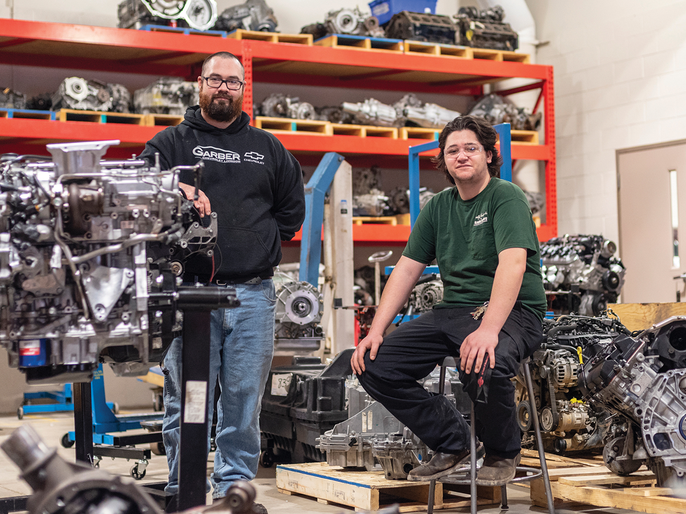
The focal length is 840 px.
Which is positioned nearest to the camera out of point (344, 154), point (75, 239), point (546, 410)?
point (75, 239)

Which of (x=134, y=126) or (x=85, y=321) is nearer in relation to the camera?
(x=85, y=321)

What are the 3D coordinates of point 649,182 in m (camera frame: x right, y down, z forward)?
(3.21, -0.78, 8.79)

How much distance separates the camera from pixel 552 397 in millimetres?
4363

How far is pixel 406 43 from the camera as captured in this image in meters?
8.87

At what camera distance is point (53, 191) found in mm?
2509

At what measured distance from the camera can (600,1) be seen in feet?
30.8

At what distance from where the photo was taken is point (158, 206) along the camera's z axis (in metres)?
2.64

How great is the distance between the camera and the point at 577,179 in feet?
31.7

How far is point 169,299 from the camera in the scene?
2.64 m

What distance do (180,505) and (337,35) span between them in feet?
22.1

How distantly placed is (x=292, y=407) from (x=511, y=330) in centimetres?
178

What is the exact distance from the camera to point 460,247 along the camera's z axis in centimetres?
353

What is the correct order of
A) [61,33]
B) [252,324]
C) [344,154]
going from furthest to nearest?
[344,154]
[61,33]
[252,324]

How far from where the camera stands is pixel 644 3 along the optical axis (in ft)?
29.1

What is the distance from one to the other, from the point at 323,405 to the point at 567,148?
633cm

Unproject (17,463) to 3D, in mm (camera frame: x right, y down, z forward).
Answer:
(-824, 524, 2138)

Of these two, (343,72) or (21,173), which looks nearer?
(21,173)

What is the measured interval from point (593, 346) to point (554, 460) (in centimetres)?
76

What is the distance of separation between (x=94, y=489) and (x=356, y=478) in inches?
81.1

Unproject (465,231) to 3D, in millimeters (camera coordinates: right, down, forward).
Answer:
(513, -107, 3519)

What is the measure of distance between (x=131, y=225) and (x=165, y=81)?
17.8 ft

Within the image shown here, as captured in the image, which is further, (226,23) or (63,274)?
(226,23)
